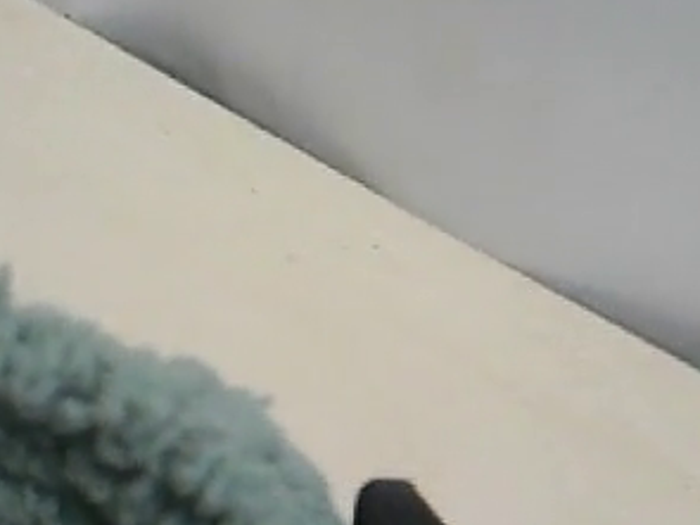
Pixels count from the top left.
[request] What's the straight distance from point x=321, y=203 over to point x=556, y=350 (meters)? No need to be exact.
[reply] Approx. 0.09m.
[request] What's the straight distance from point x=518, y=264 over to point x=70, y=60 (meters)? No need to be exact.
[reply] Approx. 0.17m.
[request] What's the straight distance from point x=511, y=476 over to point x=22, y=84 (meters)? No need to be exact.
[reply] Approx. 0.21m.
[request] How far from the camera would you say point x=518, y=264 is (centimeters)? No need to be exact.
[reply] Approx. 41cm.
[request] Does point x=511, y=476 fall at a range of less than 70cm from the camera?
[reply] Yep.
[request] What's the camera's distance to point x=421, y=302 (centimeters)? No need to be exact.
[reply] Approx. 38cm.
